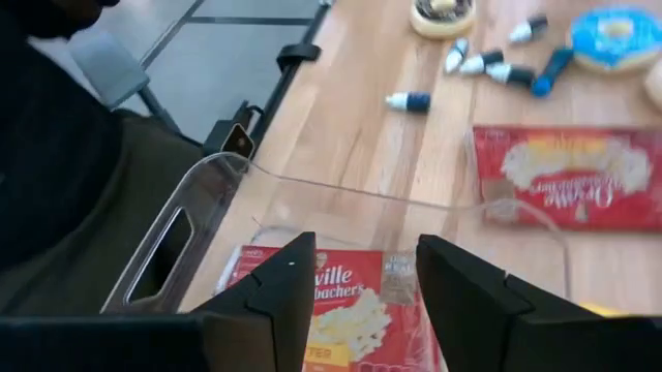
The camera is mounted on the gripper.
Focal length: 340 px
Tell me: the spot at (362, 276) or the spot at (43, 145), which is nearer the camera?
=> spot at (362, 276)
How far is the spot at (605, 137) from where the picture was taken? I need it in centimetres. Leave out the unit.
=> 30.4
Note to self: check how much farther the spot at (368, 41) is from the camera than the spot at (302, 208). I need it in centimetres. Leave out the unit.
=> 11.6
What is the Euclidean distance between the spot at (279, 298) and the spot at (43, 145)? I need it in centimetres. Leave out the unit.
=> 61.6
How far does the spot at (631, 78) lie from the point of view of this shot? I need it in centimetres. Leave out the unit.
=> 34.6
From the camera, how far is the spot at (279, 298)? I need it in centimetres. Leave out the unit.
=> 6.4
